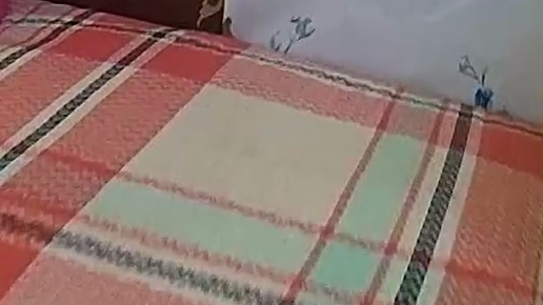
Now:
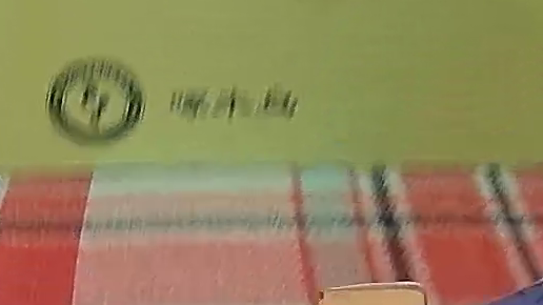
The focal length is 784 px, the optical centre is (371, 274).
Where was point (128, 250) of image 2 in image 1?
out of view
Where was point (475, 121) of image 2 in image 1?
out of view
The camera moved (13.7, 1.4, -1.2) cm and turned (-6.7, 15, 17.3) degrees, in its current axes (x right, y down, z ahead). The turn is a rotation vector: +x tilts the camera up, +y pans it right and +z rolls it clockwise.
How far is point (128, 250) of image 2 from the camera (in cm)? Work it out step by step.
Match in image 1: out of view, so can't triangulate
Depth ≈ 26.0 cm
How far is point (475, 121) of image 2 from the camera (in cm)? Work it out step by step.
Match in image 1: out of view, so can't triangulate
Depth ≈ 30.1 cm
